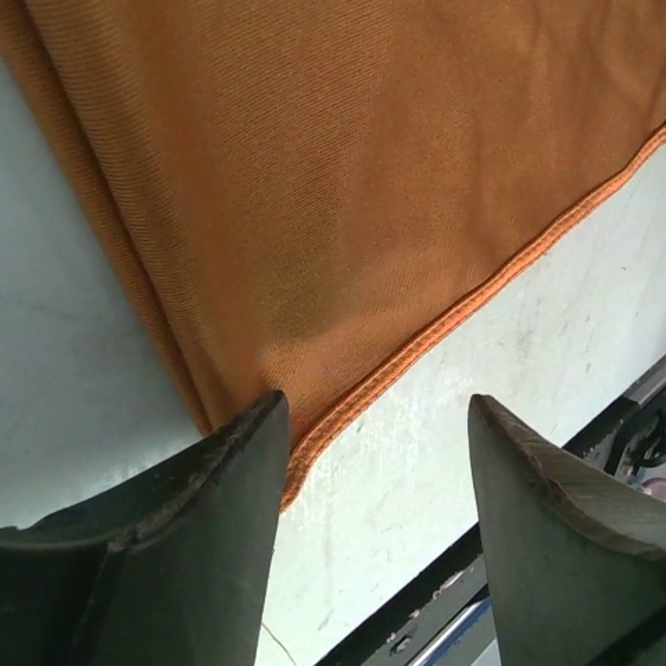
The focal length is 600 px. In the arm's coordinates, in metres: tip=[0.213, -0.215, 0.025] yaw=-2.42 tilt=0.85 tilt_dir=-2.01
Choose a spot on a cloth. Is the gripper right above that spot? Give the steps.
Cloth: at (335, 158)
Spot straight below the gripper: (324, 378)
Error right in the image ~ 0.006 m
Error up in the image ~ 0.058 m
Image right, in the arm's axes = (cos(yaw), sin(yaw)) = (cos(-2.42), sin(-2.42)) = (-0.751, -0.661)
Image up, in the arm's axes = (-sin(yaw), cos(yaw)) = (0.661, -0.751)
Move = error right * image right + error up * image up = 0.006 * (-0.751, -0.661) + 0.058 * (0.661, -0.751) = (0.034, -0.048) m
Target = tip + move = (0.213, -0.215) + (0.034, -0.048) = (0.247, -0.263) m
Distance to move = sqrt(0.034**2 + (-0.048)**2) = 0.059 m
Lined up (within 0.02 m)? 0.059 >= 0.02, so no
